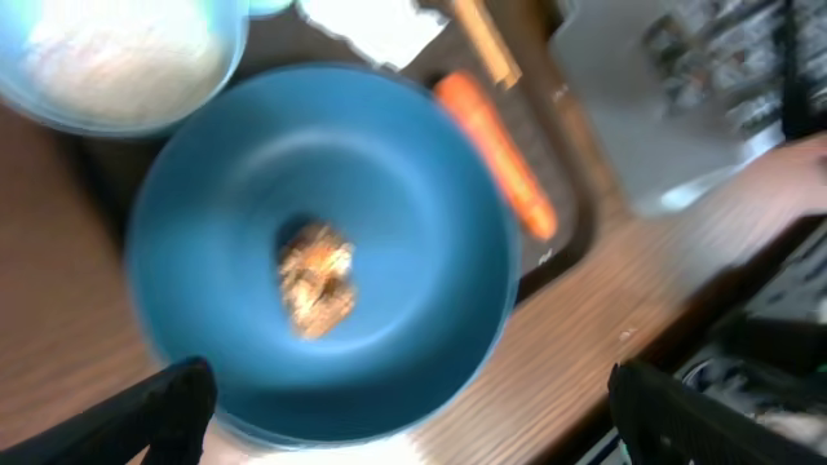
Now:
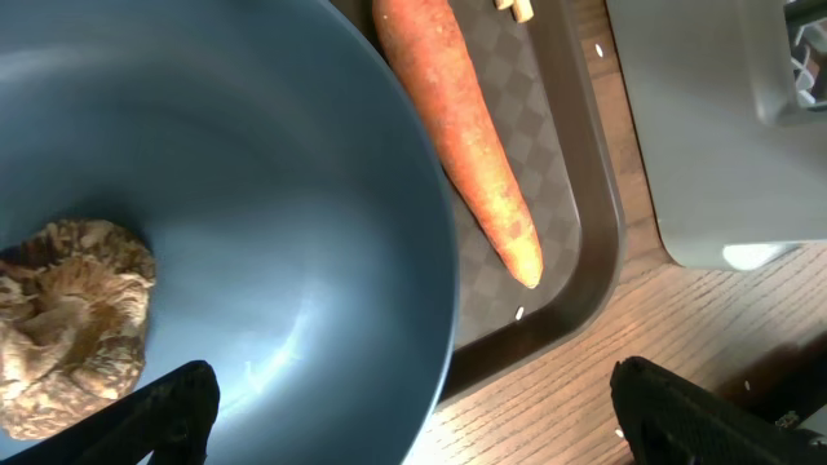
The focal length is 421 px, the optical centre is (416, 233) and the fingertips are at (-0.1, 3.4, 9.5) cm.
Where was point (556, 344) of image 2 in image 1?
[571, 271]
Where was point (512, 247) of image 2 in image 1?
[533, 213]
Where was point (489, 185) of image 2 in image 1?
[512, 179]
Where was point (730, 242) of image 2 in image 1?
[663, 190]
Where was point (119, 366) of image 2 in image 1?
[348, 295]
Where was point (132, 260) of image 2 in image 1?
[339, 243]
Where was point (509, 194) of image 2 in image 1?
[525, 181]
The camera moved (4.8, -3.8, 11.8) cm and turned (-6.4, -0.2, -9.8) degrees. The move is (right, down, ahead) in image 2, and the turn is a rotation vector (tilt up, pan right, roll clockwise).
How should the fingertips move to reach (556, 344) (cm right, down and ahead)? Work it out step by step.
Same point in image 1: (571, 271)
Lens distortion: small
With the camera's turn undone = (571, 271) rotated by (6.4, 0.2, 9.8) degrees = (567, 250)
Disparity in y = 250 - 344 = -94 px
Pixels from centre = 250 - 233 = 17 px
Depth = (focal length * move down - pixels from centre * move ahead) / disparity = (421 * (-3.8) - 17 * 11.8) / (-94) = (-1599.8 - 200.6) / (-94) = -1800.4 / (-94) = 19.2 cm
Right of the camera = (x - centre x) * depth / focal length = (556 - 416) * 19.2 / 421 = 6.4 cm
Down from the camera = (y - centre y) * depth / focal length = (344 - 233) * 19.2 / 421 = 5.1 cm
Offset = (right, down, depth) - fingertips = (6.4, 5.1, 19.2) - (-0.1, 3.4, 9.5) = (6.5, 1.7, 9.7) cm
Between the fingers? no
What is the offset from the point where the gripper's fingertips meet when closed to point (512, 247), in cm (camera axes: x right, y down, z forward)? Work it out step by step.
Same point in image 1: (533, 213)
Lens distortion: small
With the camera's turn undone = (533, 213) rotated by (6.4, 0.2, 9.8) degrees = (541, 186)
Disparity in y = 186 - 247 = -61 px
Pixels from centre = 186 - 233 = -47 px
Depth = (focal length * move down - pixels from centre * move ahead) / disparity = (421 * (-3.8) - (-47) * 11.8) / (-61) = (-1599.8 - (-554.6)) / (-61) = -1045.2 / (-61) = 17.1 cm
Right of the camera = (x - centre x) * depth / focal length = (512 - 416) * 17.1 / 421 = 3.9 cm
Down from the camera = (y - centre y) * depth / focal length = (247 - 233) * 17.1 / 421 = 0.6 cm
Offset = (right, down, depth) - fingertips = (3.9, 0.6, 17.1) - (-0.1, 3.4, 9.5) = (4.0, -2.8, 7.6) cm
Between the fingers? no
